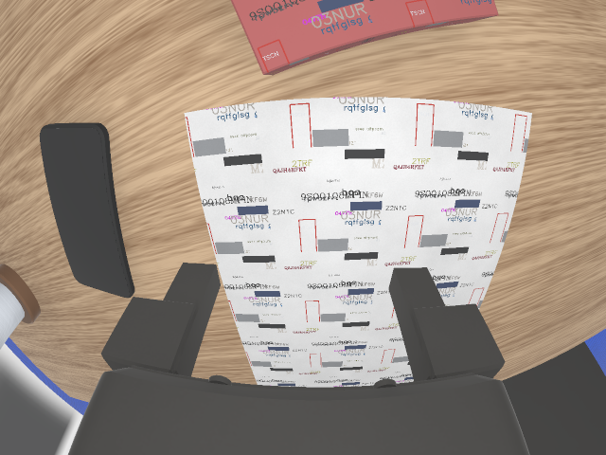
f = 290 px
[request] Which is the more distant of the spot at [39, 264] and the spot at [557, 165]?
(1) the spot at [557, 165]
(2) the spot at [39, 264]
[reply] 2
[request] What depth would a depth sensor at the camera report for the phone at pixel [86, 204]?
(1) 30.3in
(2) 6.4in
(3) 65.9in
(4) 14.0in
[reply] 2
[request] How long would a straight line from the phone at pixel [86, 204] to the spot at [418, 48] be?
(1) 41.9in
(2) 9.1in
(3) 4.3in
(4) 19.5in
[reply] 2
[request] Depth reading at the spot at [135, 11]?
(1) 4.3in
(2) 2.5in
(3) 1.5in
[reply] 1
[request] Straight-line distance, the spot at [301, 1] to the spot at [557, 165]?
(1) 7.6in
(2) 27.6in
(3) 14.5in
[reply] 1
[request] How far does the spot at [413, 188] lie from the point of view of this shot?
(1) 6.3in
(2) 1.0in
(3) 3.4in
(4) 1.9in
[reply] 1
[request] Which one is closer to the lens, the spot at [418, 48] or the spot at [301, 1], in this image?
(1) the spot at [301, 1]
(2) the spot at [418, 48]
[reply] 1
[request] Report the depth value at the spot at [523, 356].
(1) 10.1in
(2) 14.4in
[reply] 1
